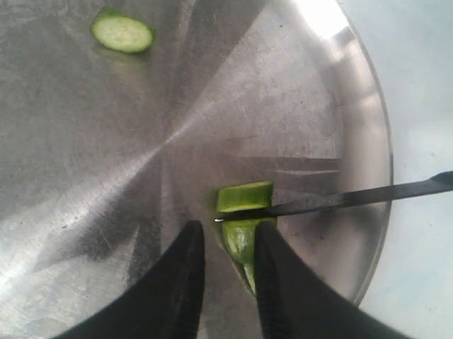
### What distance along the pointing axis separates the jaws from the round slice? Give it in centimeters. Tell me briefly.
6.7 cm from the fingertips.

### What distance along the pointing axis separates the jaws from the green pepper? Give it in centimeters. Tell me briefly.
3.4 cm from the fingertips.

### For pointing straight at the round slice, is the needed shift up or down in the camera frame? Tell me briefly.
Camera frame says up.

